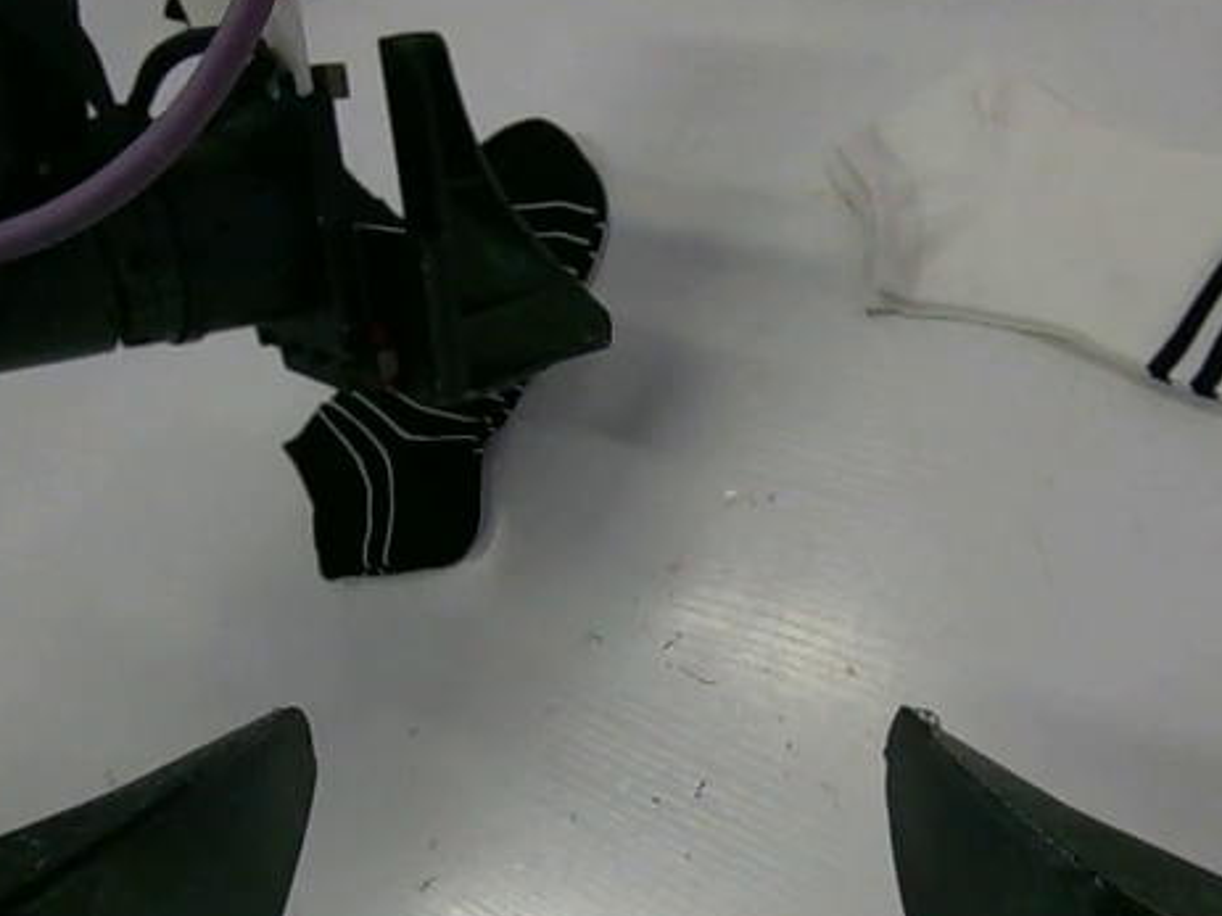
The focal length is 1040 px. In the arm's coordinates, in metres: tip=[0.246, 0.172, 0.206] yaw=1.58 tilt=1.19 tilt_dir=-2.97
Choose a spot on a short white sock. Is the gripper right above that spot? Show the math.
Short white sock: at (1138, 236)
Going straight down, the gripper lands at: (859, 834)
Gap right in the image ~ 0.104 m
Gap up in the image ~ 0.186 m
Image right, in the arm's axes = (cos(yaw), sin(yaw)) = (cos(1.58), sin(1.58)) = (-0.009, 1.000)
Image up, in the arm's axes = (-sin(yaw), cos(yaw)) = (-1.000, -0.009)
Move = gap right * image right + gap up * image up = 0.104 * (-0.009, 1.000) + 0.186 * (-1.000, -0.009) = (-0.187, 0.102) m
Goal = tip + move = (0.246, 0.172) + (-0.187, 0.102) = (0.059, 0.274) m
Length of the move = sqrt((-0.187)**2 + 0.102**2) = 0.213 m
Lined up (within 0.02 m)? 0.213 >= 0.02, so no
